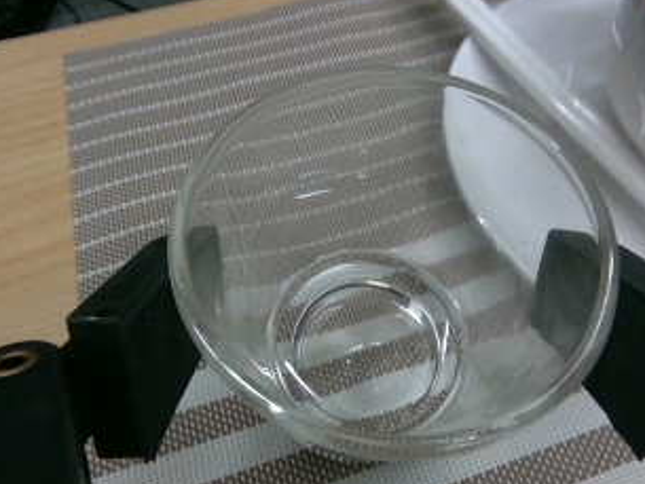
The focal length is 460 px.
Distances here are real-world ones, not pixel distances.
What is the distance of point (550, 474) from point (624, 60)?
133mm

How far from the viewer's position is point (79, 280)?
17.3 cm

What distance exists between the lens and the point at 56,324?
0.166m

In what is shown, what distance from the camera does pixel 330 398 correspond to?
0.453 ft

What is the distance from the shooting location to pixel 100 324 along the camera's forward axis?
0.067 metres

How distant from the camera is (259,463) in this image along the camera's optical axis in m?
0.141

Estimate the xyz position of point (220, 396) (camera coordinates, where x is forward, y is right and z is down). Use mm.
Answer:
(150, -33, 50)

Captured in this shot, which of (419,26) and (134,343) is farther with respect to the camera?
(419,26)

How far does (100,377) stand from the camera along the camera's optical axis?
0.229 feet

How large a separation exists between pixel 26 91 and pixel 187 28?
3.24 inches

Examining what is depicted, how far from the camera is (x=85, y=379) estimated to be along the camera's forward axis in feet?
0.231

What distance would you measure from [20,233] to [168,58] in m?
0.106

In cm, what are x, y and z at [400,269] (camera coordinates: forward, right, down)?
(16.1, 2.8, 1.0)

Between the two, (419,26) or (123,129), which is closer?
(123,129)

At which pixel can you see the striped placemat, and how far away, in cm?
[206,104], 21.0 cm

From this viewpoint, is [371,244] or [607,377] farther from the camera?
[371,244]

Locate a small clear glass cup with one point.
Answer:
(394,263)

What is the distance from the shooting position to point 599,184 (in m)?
0.171

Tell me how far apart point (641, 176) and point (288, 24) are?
17.3 centimetres
